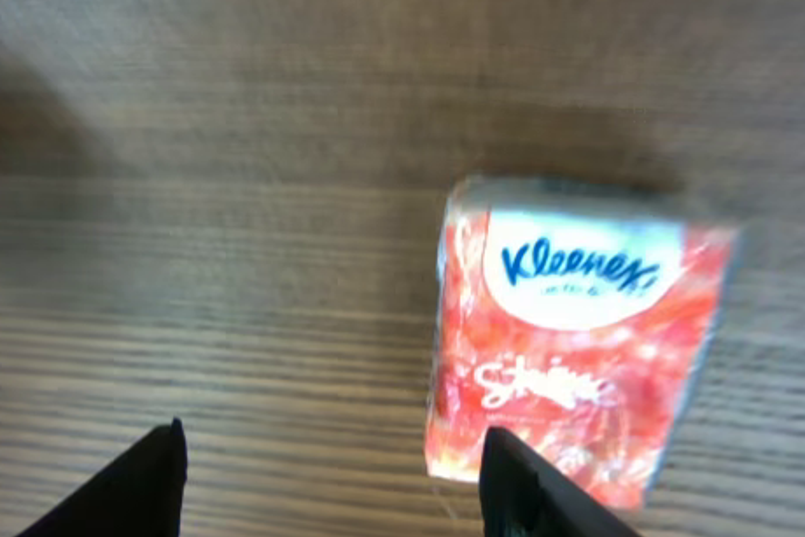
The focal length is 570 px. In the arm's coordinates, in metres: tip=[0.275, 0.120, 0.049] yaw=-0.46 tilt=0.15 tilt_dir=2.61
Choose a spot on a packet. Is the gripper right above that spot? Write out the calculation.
Packet: pixel (585, 271)
Where the gripper would land: (368, 282)
Offset right in the image ~ 0.044 m
Offset up in the image ~ 0.021 m
Image right, in the arm's axes = (cos(yaw), sin(yaw)) = (cos(-0.46), sin(-0.46)) = (0.896, -0.444)
Image up, in the arm's axes = (-sin(yaw), cos(yaw)) = (0.444, 0.896)
Move = offset right * image right + offset up * image up = 0.044 * (0.896, -0.444) + 0.021 * (0.444, 0.896) = (0.049, -0.001) m
Target = tip + move = (0.275, 0.120) + (0.049, -0.001) = (0.324, 0.119) m
Distance to move = sqrt(0.049**2 + (-0.001)**2) = 0.049 m
Lined up (within 0.02 m)? 0.049 >= 0.02, so no
